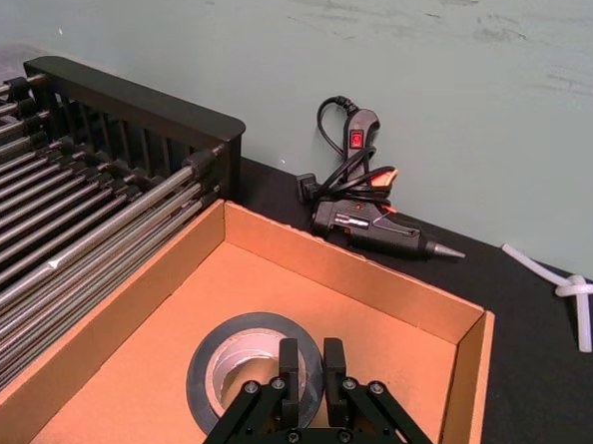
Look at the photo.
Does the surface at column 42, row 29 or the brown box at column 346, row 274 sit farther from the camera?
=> surface at column 42, row 29
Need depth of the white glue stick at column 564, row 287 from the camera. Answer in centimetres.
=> 29.6
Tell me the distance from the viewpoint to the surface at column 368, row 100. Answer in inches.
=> 12.6
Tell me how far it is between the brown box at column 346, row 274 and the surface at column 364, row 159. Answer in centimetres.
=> 9.8
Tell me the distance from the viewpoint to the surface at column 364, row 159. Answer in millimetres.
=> 314
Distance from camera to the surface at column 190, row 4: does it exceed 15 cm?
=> yes
